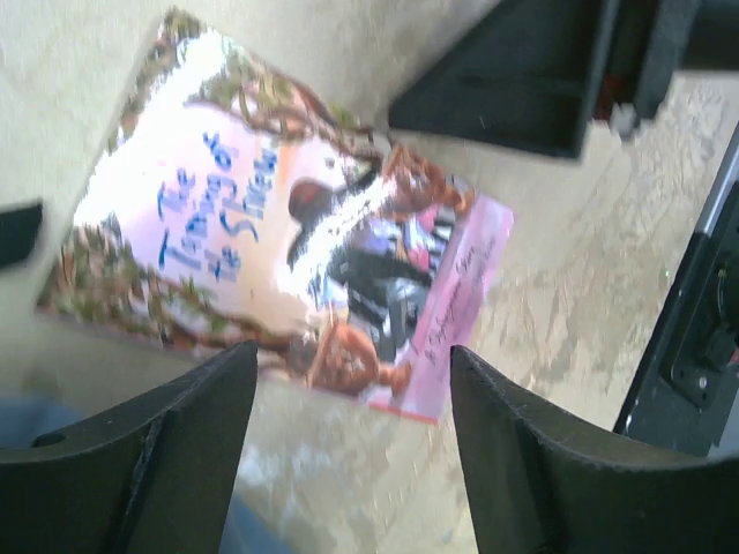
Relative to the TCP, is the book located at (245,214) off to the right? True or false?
false
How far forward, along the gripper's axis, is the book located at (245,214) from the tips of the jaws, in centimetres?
Looking down the gripper's axis, the fingertips are behind the book located at (245,214) by 7.8 centimetres.
